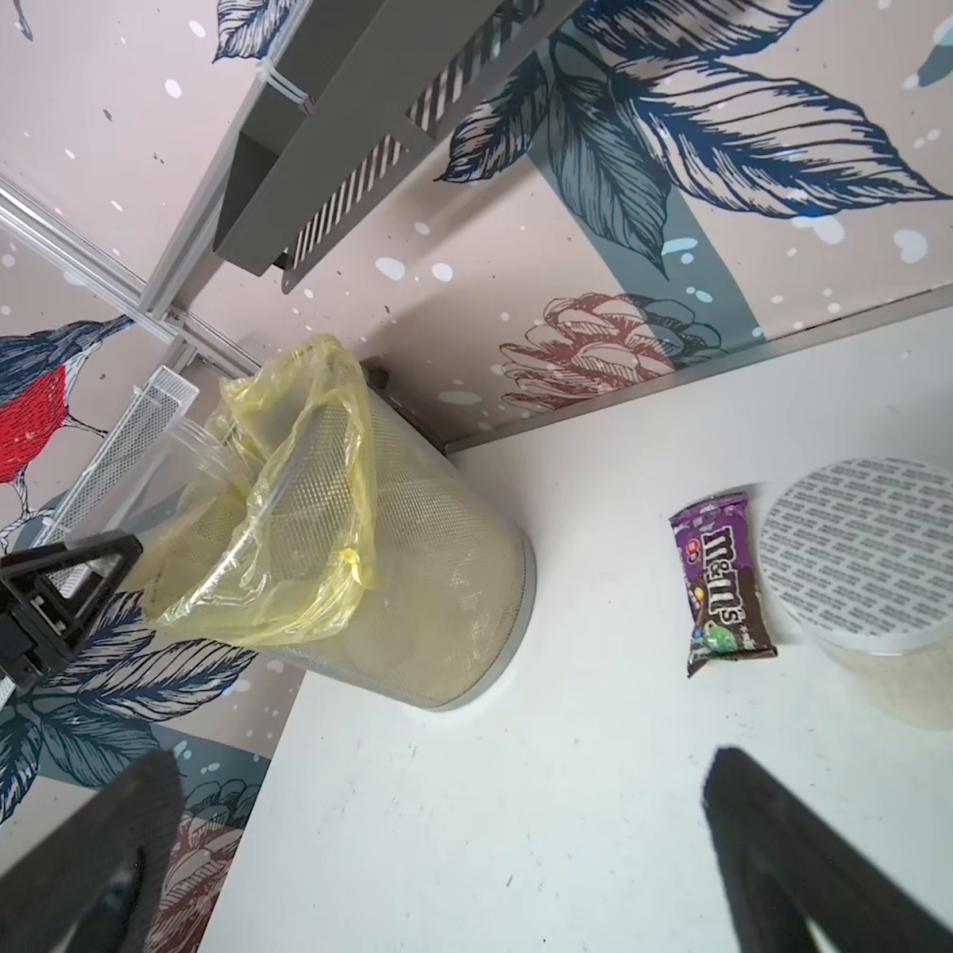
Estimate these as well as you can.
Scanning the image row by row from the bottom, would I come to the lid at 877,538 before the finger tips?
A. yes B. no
B

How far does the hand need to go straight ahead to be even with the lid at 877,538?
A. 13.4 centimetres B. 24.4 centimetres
A

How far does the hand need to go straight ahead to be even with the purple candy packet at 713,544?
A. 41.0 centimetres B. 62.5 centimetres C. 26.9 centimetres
C

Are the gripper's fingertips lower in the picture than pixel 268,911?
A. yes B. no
B

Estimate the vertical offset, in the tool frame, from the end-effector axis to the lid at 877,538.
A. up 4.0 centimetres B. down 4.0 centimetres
B

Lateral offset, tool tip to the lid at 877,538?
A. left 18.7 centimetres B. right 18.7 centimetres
B

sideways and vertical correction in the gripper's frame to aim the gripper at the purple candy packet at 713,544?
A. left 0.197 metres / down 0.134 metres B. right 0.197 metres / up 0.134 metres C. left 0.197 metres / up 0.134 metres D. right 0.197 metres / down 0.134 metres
D

